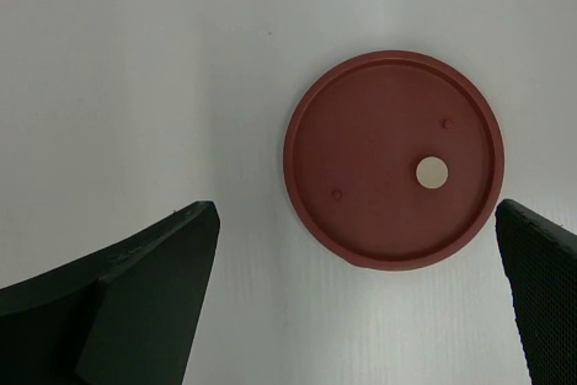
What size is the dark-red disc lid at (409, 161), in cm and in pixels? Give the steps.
Physical size ~ 14.5 cm
Opposite edges: (283, 161), (503, 161)
Apparent size = 503 - 283 = 220 px
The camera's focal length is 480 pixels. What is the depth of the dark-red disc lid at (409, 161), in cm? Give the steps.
Depth = focal length * physical size / apparent size = 480 * 14.5 / 220 = 31.6 cm
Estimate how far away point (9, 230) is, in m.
0.318
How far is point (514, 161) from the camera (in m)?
0.328
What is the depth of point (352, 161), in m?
0.323
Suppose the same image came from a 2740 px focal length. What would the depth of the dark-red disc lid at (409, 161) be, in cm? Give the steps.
Depth = focal length * physical size / apparent size = 2740 * 14.5 / 220 = 180.6 cm
